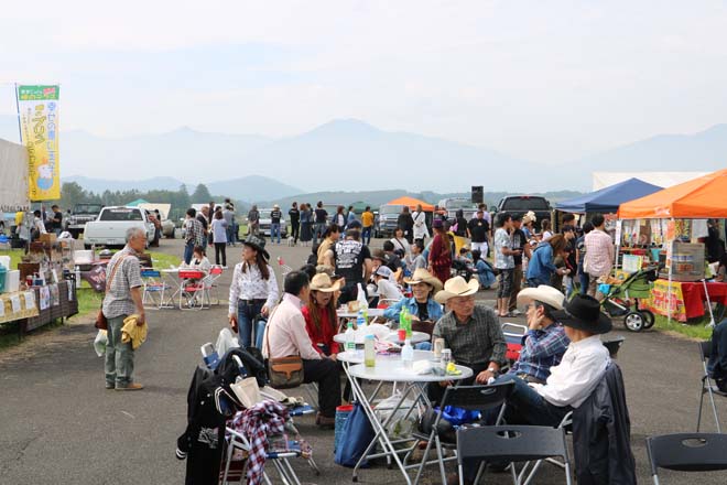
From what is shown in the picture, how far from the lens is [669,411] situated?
8336 millimetres

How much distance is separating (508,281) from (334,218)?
2139cm

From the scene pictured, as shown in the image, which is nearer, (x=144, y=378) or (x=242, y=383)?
(x=242, y=383)

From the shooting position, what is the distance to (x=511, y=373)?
645cm

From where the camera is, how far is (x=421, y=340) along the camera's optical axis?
26.0 feet

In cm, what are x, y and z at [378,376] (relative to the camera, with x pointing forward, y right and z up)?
(610, 11, -101)

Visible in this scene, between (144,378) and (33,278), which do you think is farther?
(33,278)

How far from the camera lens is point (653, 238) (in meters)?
21.4

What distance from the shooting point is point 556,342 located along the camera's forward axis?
6277 millimetres

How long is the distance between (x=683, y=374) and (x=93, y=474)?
7.46 meters

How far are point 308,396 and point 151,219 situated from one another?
89.1 ft

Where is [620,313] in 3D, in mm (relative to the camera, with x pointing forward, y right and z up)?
(14906, 4750, -1312)

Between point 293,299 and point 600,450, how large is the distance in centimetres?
333

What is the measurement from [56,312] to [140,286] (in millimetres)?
5856

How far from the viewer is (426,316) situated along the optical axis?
8.84 metres

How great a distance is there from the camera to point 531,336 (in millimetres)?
6438

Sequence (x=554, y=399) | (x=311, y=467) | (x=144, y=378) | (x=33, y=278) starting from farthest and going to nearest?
(x=33, y=278) > (x=144, y=378) > (x=311, y=467) > (x=554, y=399)

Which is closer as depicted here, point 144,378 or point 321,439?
point 321,439

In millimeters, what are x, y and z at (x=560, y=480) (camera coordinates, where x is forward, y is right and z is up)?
(6172, 1503, -1815)

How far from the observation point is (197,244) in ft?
68.8

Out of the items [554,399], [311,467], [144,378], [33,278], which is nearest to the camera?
[554,399]

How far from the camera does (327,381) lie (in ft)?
24.2

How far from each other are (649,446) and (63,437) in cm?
535
